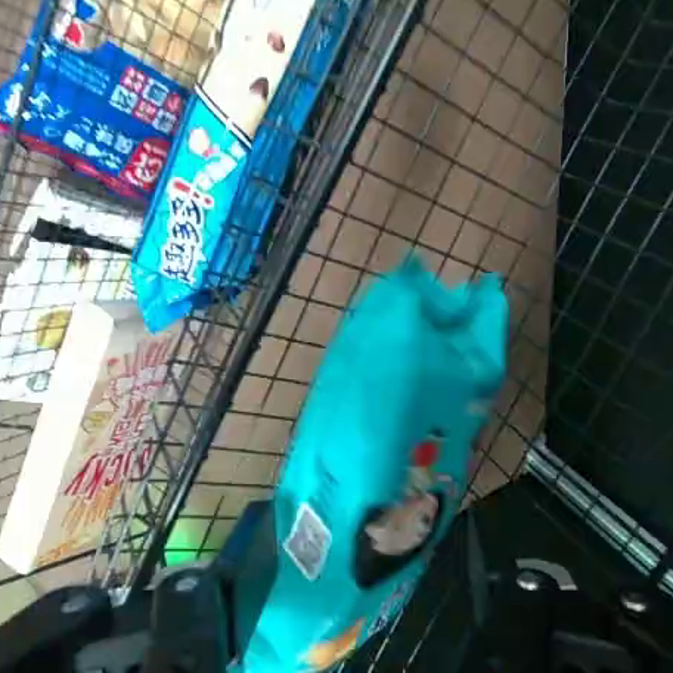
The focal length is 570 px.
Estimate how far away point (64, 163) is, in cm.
39.2
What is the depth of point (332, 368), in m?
0.144
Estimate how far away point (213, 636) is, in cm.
8.6
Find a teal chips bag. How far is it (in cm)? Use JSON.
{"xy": [394, 408], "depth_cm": 13.2}
